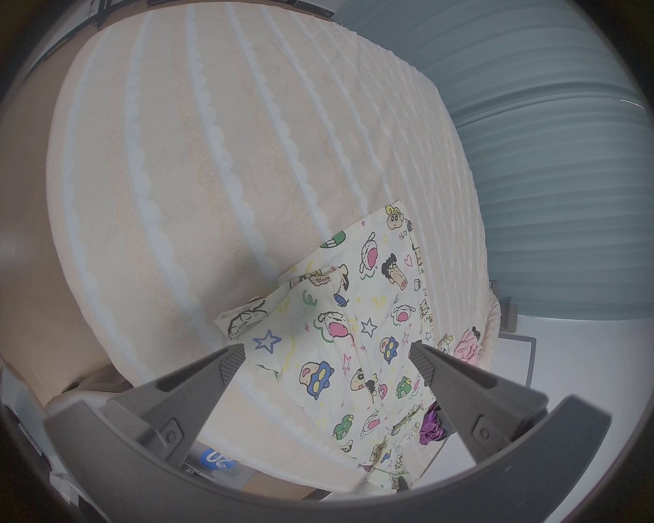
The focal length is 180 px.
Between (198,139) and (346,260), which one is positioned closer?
(198,139)

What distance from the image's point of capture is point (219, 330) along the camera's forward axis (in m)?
0.135

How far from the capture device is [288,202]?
178 millimetres

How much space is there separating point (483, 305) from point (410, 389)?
942 mm

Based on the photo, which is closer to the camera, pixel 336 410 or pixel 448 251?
pixel 336 410

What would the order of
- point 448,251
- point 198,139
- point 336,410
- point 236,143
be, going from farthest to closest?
point 448,251
point 336,410
point 236,143
point 198,139

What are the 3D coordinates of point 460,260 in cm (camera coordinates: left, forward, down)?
(-46.0, 51.4, -0.3)

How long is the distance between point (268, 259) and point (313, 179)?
0.348 ft

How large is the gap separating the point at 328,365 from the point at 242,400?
10.0 cm

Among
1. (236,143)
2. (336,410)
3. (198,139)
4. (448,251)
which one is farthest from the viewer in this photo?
(448,251)

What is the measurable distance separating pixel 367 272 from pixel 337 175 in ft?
0.451

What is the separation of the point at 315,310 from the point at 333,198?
134 millimetres

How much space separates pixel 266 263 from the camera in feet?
0.540

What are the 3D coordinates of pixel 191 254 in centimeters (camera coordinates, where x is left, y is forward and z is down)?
(11.2, 12.6, -0.6)

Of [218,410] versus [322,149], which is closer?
[218,410]

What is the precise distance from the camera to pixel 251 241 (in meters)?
0.157

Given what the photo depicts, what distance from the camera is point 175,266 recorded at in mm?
118

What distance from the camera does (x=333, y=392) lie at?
18.7 cm

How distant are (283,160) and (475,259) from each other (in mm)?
904

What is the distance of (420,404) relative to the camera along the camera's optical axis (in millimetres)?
373

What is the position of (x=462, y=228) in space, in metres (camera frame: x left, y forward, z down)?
(-0.498, 0.541, -0.121)

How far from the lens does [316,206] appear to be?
7.81 inches

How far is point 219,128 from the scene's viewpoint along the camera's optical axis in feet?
0.440
